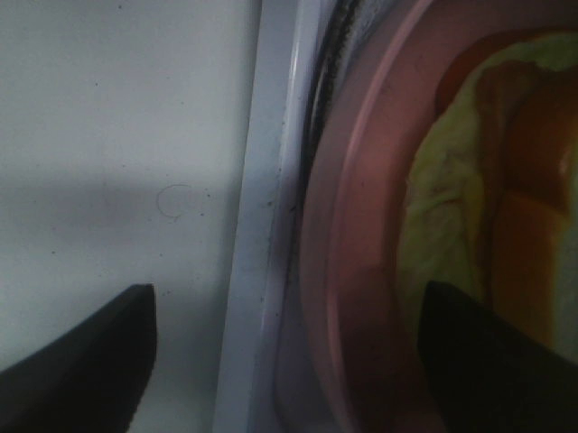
(1) Find the depth of the spot at (208, 397). [centimetres]
Solution: 20.7
(2) What is the depth value of the spot at (93, 298) (centimetres)?
Solution: 17.5
(3) Ranking the spot at (159, 80) and the spot at (533, 375) by distance from the camera, which comes out farther?
Solution: spot at (159, 80)
(4) Looking at this photo, what's the depth of the spot at (129, 203) (centimetres)?
Solution: 17.7
(5) the depth at the spot at (69, 267) (centimetres)?
Solution: 17.0
